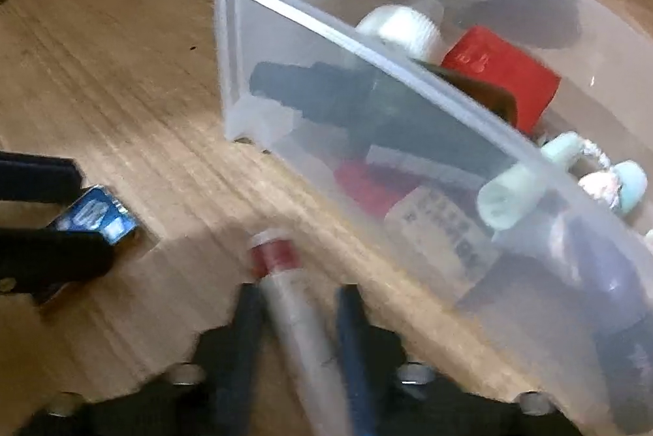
Query: Does the red cap measure less than 3 centimetres from side to side?
Result: Yes.
Query: Give me the range from the camera to the red cap. (in cm) Spell it out.
Result: Thirteen centimetres.
